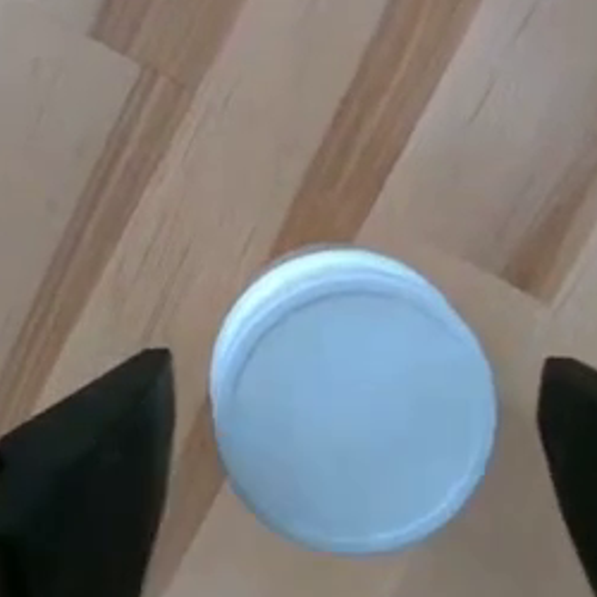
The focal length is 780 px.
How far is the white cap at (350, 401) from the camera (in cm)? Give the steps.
Physical span ≈ 3.5 cm
Opposite edges: (211, 401), (493, 401)
Apparent span = 493 - 211 = 282 px
Depth = focal length * physical span / apparent span = 780 * 3.5 / 282 = 9.7 cm
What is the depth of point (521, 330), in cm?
16.5
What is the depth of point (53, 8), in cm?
16.2
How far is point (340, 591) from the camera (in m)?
0.17
